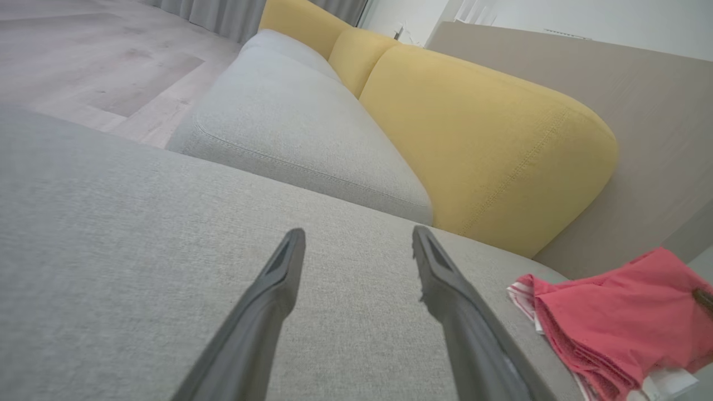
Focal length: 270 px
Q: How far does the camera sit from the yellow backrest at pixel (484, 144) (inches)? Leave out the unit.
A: 24.8
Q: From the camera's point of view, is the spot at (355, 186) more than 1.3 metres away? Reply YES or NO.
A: NO
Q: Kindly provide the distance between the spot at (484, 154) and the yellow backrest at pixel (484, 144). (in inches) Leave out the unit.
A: 1.1
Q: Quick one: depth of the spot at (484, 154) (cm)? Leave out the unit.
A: 61.9
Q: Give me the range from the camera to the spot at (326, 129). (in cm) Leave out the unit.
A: 60.5
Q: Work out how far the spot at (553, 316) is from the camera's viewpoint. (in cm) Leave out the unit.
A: 30.5
